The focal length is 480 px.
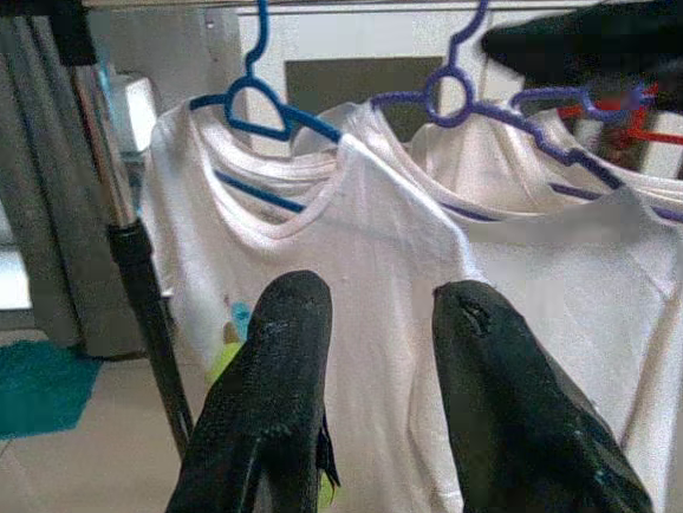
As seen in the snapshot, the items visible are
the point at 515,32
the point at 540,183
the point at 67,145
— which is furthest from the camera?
the point at 67,145

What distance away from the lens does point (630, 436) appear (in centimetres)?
33.2

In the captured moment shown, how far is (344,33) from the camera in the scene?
750 mm

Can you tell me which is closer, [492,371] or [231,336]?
[492,371]

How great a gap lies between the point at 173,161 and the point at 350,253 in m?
0.182

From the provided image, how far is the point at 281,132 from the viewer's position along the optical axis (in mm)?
329

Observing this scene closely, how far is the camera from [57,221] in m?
1.074

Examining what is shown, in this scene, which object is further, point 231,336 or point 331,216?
point 231,336

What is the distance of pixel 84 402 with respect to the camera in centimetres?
111.1

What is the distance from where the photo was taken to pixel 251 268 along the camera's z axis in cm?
39.1

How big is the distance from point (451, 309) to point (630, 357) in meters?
0.296

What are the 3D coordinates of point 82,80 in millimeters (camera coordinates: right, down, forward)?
(-179, -121, 328)

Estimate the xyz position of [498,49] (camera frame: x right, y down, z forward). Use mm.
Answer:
(88, -117, 268)

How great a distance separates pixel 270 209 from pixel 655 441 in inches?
12.60

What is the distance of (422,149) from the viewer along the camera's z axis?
1.358 ft

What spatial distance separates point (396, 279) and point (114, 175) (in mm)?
225

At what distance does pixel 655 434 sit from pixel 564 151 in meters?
0.208

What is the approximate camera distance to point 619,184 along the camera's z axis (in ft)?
1.029

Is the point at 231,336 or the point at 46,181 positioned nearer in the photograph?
the point at 231,336

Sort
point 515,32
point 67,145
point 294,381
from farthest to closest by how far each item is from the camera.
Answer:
point 67,145, point 515,32, point 294,381

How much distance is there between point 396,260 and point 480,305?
22.1 cm

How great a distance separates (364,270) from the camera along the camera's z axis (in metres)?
0.322

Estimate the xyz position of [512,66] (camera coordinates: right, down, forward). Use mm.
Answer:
(96, -107, 269)
